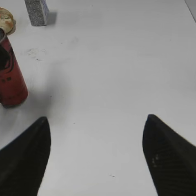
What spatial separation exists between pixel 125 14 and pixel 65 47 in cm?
20.1

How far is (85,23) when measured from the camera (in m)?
0.546

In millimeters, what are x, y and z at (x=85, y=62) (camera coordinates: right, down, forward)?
(-30, -82, 458)

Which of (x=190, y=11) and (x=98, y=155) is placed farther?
(x=190, y=11)

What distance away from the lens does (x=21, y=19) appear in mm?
577

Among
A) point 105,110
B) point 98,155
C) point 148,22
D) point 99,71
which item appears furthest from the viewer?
point 148,22

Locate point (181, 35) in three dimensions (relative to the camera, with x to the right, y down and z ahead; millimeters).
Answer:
(206, -155, 492)

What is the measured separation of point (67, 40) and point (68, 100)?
18.8cm

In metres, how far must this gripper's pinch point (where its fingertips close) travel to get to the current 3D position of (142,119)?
0.253

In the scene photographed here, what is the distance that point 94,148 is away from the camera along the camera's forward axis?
13.39 inches

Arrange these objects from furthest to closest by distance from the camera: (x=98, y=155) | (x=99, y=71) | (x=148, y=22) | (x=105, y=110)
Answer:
(x=148, y=22), (x=99, y=71), (x=105, y=110), (x=98, y=155)

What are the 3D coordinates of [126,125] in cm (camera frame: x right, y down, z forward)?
(5.0, 4.8, 35.8)

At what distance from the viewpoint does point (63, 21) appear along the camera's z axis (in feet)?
1.835

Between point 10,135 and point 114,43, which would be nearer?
point 10,135

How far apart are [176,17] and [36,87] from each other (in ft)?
1.347

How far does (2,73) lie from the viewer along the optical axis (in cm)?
32.7

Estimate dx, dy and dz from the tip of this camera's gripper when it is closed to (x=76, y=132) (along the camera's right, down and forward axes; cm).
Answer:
(-3.9, 4.0, 23.6)

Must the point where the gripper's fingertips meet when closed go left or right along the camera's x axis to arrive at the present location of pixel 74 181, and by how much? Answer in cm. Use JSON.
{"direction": "left", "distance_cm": 3.5}

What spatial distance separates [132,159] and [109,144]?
4.4 centimetres

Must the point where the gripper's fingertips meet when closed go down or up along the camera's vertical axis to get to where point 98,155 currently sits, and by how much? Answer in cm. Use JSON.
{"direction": "down", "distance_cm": 7.3}

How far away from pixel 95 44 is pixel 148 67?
0.148 metres

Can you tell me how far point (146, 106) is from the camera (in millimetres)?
376

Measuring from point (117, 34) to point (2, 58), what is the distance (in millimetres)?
312

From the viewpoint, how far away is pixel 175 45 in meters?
0.469

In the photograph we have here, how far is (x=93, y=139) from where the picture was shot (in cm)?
34.8

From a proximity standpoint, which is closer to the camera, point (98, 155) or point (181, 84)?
point (98, 155)

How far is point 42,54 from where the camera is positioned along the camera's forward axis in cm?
48.5
